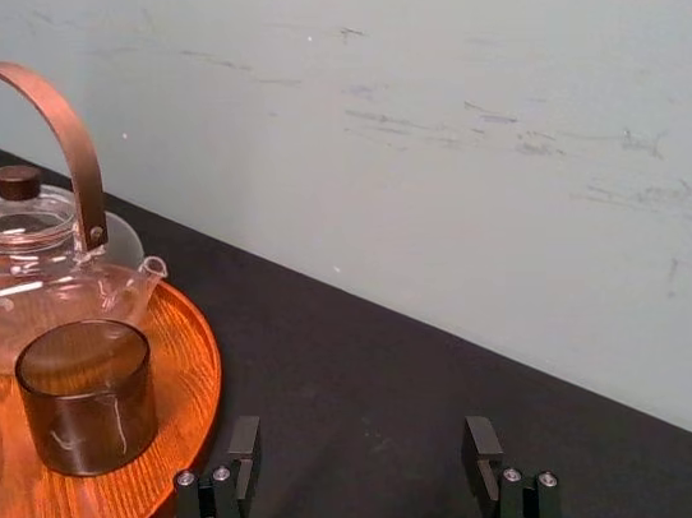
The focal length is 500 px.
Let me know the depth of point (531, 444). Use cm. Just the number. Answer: 33.3
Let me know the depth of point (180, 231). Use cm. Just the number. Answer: 55.8
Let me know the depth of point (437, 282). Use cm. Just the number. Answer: 43.6
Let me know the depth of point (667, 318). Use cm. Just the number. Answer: 35.4
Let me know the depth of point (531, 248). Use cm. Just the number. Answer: 38.5
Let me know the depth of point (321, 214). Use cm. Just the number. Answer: 46.9
